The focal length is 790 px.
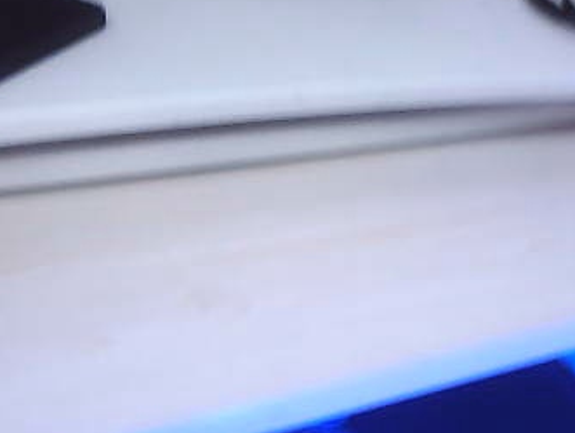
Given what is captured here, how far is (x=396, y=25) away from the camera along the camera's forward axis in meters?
0.514

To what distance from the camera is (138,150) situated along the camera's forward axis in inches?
16.18

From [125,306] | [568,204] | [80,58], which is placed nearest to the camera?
[125,306]

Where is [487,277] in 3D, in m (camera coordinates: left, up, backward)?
(-0.104, -0.032, -0.411)

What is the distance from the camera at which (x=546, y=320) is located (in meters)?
0.392

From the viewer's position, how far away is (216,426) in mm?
313

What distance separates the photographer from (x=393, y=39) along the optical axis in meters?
0.498

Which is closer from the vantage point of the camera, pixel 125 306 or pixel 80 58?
pixel 125 306

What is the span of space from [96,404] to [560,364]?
650 millimetres

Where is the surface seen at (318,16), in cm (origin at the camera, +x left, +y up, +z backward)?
(-2.0, 12.7, -50.8)

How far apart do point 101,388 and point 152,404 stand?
0.022 metres

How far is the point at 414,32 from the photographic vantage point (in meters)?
0.510

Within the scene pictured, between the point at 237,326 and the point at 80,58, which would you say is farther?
the point at 80,58

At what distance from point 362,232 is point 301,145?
66mm

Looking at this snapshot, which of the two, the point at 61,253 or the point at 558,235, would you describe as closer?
the point at 61,253

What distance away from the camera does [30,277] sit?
1.177 feet

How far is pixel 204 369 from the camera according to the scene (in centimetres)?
33.1

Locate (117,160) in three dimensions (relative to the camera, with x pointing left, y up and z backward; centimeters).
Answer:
(8.8, 2.9, -41.0)

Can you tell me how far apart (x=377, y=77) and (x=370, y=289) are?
131mm

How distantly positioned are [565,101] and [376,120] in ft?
0.456

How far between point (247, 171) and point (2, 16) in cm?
15.5

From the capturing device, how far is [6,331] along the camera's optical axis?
0.331m

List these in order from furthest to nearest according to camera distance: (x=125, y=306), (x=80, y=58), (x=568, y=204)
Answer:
(x=568, y=204) > (x=80, y=58) > (x=125, y=306)
